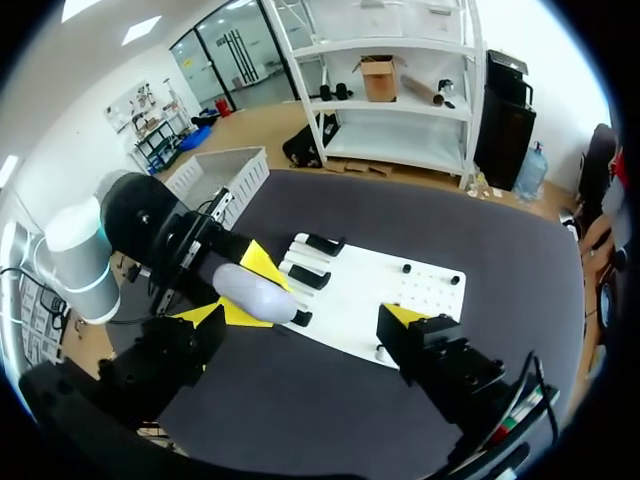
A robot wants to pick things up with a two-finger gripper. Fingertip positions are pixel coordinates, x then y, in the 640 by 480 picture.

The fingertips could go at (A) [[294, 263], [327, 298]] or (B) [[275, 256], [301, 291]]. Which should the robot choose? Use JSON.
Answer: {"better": "A", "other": "slips"}

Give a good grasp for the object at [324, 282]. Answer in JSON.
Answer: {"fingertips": [[305, 293], [316, 269]]}

